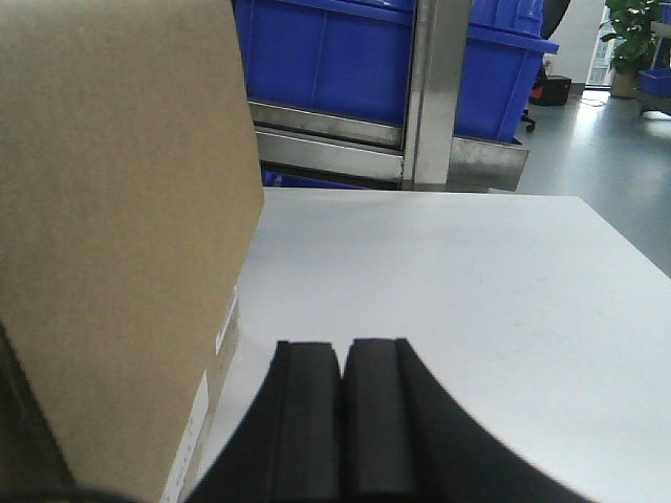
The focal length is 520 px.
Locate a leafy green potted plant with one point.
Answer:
(631, 25)

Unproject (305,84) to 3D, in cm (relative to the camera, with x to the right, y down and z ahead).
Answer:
(-4.3, -21.7, 74.8)

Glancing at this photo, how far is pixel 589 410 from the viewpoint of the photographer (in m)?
0.379

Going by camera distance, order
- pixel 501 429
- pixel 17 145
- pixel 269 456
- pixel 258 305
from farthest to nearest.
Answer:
pixel 258 305, pixel 501 429, pixel 17 145, pixel 269 456

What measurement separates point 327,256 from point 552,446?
28.8 centimetres

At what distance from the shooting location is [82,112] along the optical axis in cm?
15.5

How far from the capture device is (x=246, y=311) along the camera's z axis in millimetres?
469

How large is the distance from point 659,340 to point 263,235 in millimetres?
404

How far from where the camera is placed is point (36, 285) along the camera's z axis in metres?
0.132

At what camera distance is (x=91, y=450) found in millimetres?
154

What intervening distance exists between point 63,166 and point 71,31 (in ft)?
0.128

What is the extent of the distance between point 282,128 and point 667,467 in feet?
1.944

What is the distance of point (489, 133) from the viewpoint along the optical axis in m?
0.792

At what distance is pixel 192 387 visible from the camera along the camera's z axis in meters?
0.241

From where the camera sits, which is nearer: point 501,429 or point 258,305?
point 501,429

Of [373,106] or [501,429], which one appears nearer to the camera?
[501,429]

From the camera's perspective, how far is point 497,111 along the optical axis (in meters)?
0.778

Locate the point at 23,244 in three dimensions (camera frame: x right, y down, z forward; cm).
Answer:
(-7.7, 0.2, 12.8)
